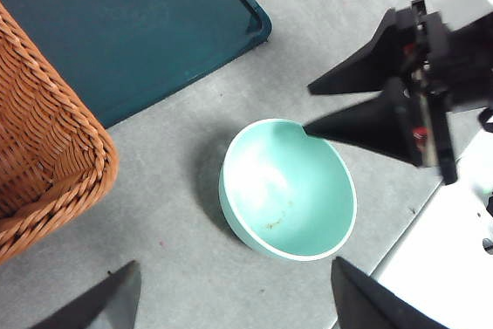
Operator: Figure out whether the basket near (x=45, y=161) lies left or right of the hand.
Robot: left
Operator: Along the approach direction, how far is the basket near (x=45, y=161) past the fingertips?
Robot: 16.7cm
